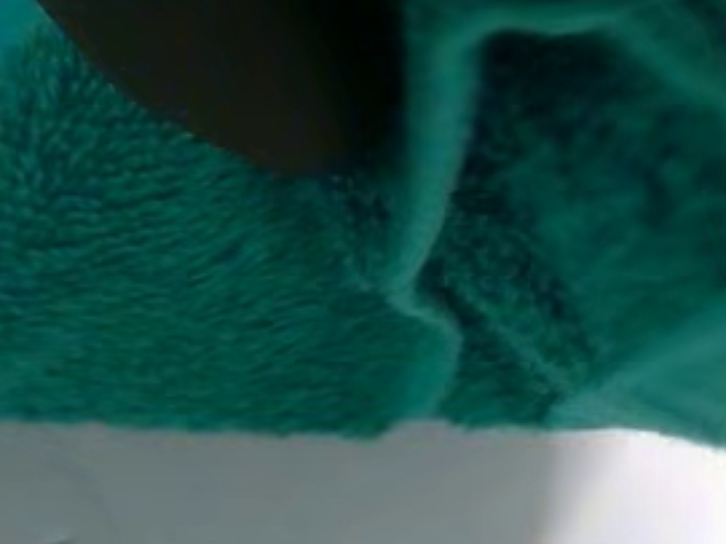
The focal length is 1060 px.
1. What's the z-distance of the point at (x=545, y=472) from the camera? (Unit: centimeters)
22.5 cm
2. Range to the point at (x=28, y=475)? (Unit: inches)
7.0 in
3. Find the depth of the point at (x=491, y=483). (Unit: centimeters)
21.7 cm
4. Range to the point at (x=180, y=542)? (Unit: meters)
0.182 m
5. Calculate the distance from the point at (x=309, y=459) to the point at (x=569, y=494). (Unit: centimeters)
6.1 cm
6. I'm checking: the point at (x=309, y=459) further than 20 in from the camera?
no
